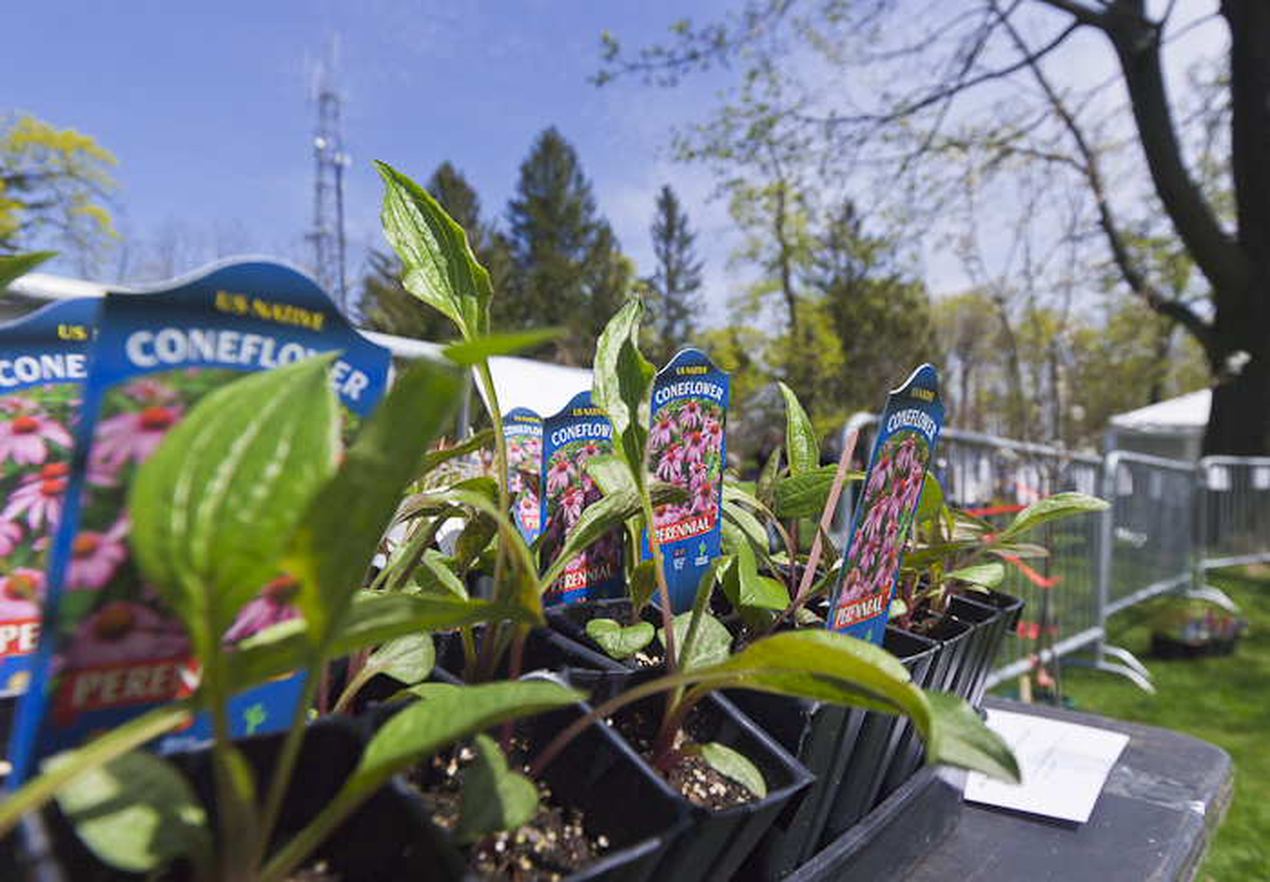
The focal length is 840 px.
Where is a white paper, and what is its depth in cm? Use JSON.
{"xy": [1049, 766], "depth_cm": 46.5}
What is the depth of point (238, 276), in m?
0.195
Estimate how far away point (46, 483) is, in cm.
25.3
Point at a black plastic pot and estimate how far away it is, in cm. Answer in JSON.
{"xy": [877, 739], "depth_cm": 33.2}
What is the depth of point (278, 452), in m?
0.158
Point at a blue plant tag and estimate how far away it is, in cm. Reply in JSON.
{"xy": [113, 440], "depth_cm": 18.1}
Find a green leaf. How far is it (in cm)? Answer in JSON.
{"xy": [360, 632], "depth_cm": 18.0}
